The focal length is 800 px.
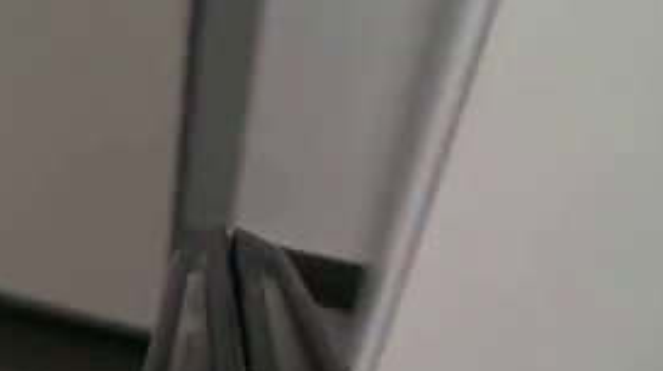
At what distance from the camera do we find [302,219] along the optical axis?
0.959 meters

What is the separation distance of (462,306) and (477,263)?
46 millimetres

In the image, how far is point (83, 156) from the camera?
0.607 m

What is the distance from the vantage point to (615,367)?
0.677 meters

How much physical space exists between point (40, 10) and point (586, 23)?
13.63 inches

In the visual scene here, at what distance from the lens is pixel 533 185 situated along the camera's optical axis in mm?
592

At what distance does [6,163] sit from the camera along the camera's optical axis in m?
0.618

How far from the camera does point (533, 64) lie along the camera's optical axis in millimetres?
545

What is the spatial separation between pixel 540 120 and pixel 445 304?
6.76 inches

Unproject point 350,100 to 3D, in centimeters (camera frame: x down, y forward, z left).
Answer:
(-8.6, 86.2, -1.5)

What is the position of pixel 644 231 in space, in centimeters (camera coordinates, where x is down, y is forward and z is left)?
(3.5, 60.4, -21.1)

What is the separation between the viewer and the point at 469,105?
56.5 centimetres

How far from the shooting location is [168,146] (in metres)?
0.597

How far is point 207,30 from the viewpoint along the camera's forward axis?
1.809 feet

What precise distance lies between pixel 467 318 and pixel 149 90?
1.020 feet

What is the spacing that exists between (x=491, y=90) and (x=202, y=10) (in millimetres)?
195

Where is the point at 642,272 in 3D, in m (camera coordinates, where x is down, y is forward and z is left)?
(0.066, 0.624, -0.218)

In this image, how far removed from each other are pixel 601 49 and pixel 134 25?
29.2cm
